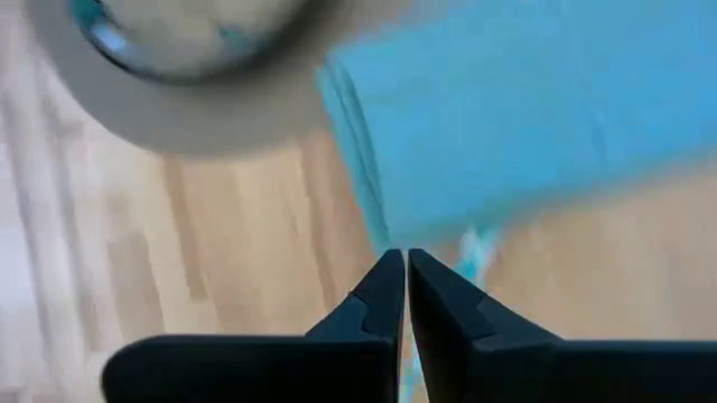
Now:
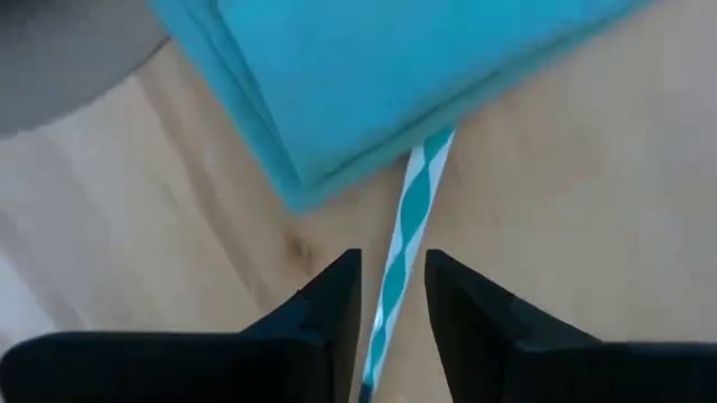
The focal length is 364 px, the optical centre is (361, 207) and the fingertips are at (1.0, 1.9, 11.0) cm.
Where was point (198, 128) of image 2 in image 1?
[327, 188]
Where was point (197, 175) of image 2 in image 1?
[316, 219]
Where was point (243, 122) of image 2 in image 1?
[359, 189]
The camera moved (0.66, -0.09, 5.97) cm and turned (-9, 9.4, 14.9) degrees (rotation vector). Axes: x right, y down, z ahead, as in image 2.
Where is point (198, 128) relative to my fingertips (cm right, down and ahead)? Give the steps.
Same point in image 1: (327, 188)
Lens distortion: small
Without the rotation = (327, 188) rotated by (9, -9.4, -14.9) degrees = (253, 147)
Parallax in x = 253 - 198 = 55 px
Pixels from centre = 253 - 361 = -108 px
Depth = (focal length · move right - pixels from centre · move ahead) / parallax = (364 · 0.66 - (-108) · 5.97) / 55 = (240.24 - (-644.76)) / 55 = 885 / 55 = 16.1 cm
Right of the camera = (x - centre x) · depth / focal length = (198 - 361) · 16.1 / 364 = -7.2 cm
Down from the camera = (y - centre y) · depth / focal length = (128 - 207) · 16.1 / 364 = -3.5 cm
Offset = (right, down, depth) - fingertips = (-7.2, -3.5, 16.1) - (1.0, 1.9, 11.0) = (-8.2, -5.4, 5.1) cm
Would closing now pinch that exact spot? no
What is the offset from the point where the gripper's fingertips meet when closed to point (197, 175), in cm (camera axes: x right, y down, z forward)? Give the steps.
Same point in image 1: (316, 219)
Lens distortion: small
Without the rotation = (316, 219) rotated by (9, -9.4, -14.9) degrees = (251, 181)
Parallax in x = 251 - 197 = 54 px
Pixels from centre = 251 - 361 = -110 px
Depth = (focal length · move right - pixels from centre · move ahead) / parallax = (364 · 0.66 - (-110) · 5.97) / 54 = (240.24 - (-656.7)) / 54 = 896.94 / 54 = 16.6 cm
Right of the camera = (x - centre x) · depth / focal length = (197 - 361) · 16.6 / 364 = -7.5 cm
Down from the camera = (y - centre y) · depth / focal length = (175 - 207) · 16.6 / 364 = -1.5 cm
Offset = (right, down, depth) - fingertips = (-7.5, -1.5, 16.6) - (1.0, 1.9, 11.0) = (-8.5, -3.4, 5.6) cm
Would closing now pinch that exact spot? no
